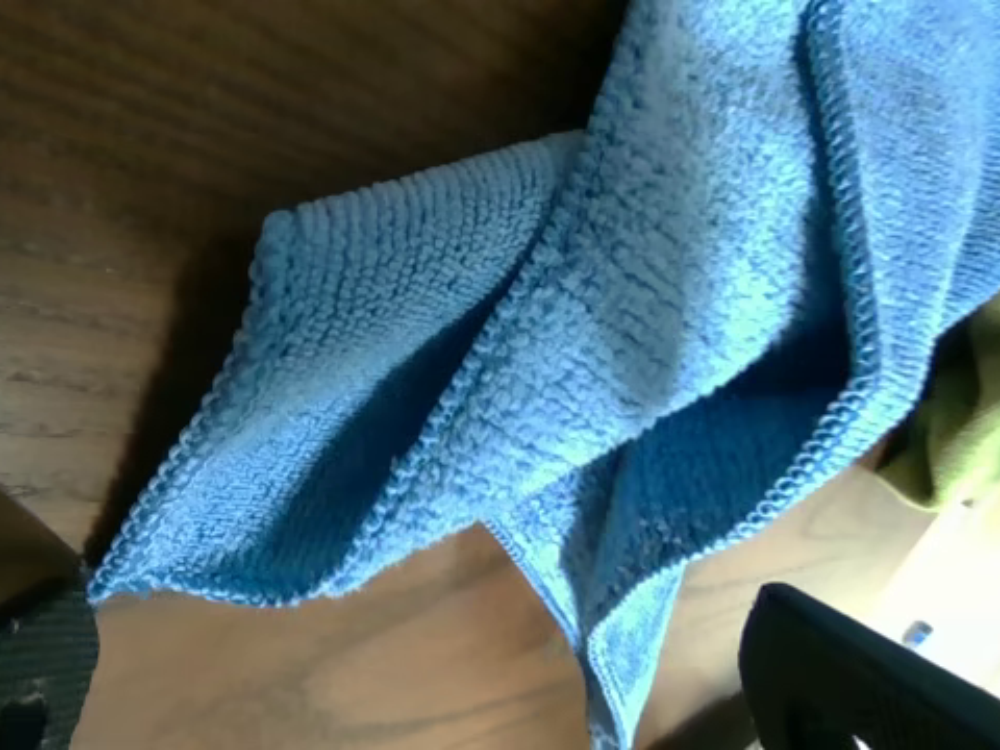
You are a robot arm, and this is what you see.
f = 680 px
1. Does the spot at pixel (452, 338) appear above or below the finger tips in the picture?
In the picture, the spot at pixel (452, 338) is above the finger tips.
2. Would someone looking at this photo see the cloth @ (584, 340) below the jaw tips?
No.
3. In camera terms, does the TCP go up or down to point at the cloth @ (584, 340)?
In the picture, up.
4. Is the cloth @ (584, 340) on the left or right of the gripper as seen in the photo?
Looks like right.
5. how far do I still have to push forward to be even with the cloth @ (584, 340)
Roughly 0.022m ahead of the tips.
